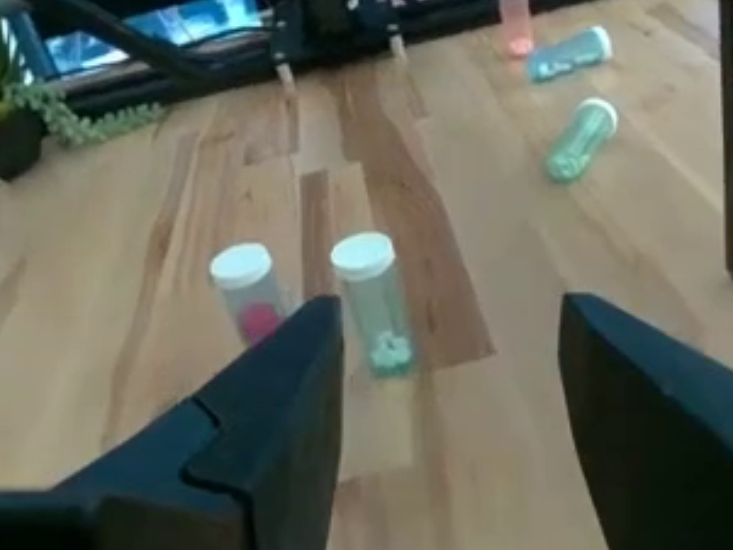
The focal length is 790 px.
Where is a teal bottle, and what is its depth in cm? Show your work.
Location: (368, 300)
Edge pixels: (357, 235), (392, 375)
Apparent size = √((392 - 357)² + (375 - 235)²) = 144 px
True size ≈ 6.7 cm
Depth = focal length · true size / apparent size = 790 · 6.7 / 144 = 36.8 cm
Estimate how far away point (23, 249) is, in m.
0.541
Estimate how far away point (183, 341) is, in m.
0.408
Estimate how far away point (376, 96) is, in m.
0.648
